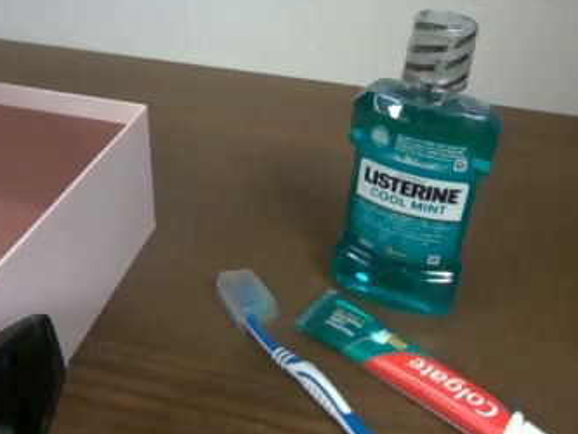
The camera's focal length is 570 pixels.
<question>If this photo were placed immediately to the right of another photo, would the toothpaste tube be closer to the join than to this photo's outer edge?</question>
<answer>no</answer>
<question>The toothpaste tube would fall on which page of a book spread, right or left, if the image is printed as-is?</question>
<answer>right</answer>
